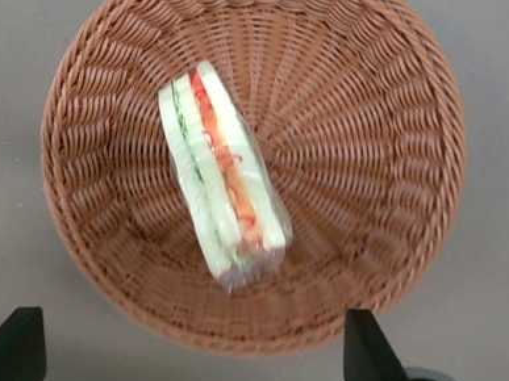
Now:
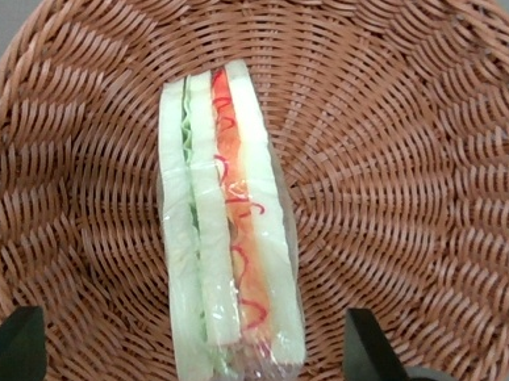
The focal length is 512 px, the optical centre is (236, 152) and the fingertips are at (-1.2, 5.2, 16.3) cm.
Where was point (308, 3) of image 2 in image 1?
[244, 4]
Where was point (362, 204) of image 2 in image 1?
[321, 137]
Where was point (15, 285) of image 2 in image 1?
[96, 254]
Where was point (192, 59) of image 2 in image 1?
[173, 67]
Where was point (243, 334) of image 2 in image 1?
[243, 236]
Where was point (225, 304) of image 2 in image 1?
[228, 220]
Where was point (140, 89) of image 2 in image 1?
[143, 99]
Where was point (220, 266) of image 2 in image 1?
[220, 198]
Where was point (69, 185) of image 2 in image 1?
[113, 179]
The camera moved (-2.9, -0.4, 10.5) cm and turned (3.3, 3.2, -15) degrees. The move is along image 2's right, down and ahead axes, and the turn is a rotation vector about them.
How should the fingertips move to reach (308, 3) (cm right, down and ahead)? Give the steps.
Same point in image 1: (244, 4)
Lens distortion: small
Corrected for the turn = (244, 4) rotated by (-3.3, -3.2, 15) degrees = (249, 39)
Parallax in x = 249 − 308 = -59 px
Pixels from centre = 249 − 236 = 13 px
Depth = (focal length × move right − pixels from centre × move ahead) / parallax = (512 × (-2.9) − 13 × 10.5) / (-59) = (-1484.8 − 136.5) / (-59) = -1621.3 / (-59) = 27.5 cm
Right of the camera = (x − centre x) × depth / focal length = (308 − 236) × 27.5 / 512 = 3.9 cm
Down from the camera = (y − centre y) × depth / focal length = (3 − 152) × 27.5 / 512 = -8.0 cm
From the fingertips = (right, down, depth) − fingertips = (3.9, -8.0, 27.5) − (-1.2, 5.2, 16.3) = (5.1, -13.2, 11.2) cm
Would the fingertips close on that exact spot? no
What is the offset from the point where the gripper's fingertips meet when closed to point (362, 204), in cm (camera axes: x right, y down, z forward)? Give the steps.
Same point in image 1: (321, 137)
Lens distortion: small
Corrected for the turn = (321, 137) rotated by (-3.3, -3.2, 15) degrees = (289, 185)
Parallax in x = 289 − 362 = -73 px
Pixels from centre = 289 − 236 = 53 px
Depth = (focal length × move right − pixels from centre × move ahead) / parallax = (512 × (-2.9) − 53 × 10.5) / (-73) = (-1484.8 − 556.5) / (-73) = -2041.3 / (-73) = 28.0 cm
Right of the camera = (x − centre x) × depth / focal length = (362 − 236) × 28.0 / 512 = 6.9 cm
Down from the camera = (y − centre y) × depth / focal length = (204 − 152) × 28.0 / 512 = 2.8 cm
From the fingertips = (right, down, depth) − fingertips = (6.9, 2.8, 28.0) − (-1.2, 5.2, 16.3) = (8.1, -2.4, 11.7) cm
Would the fingertips close on that exact spot? no
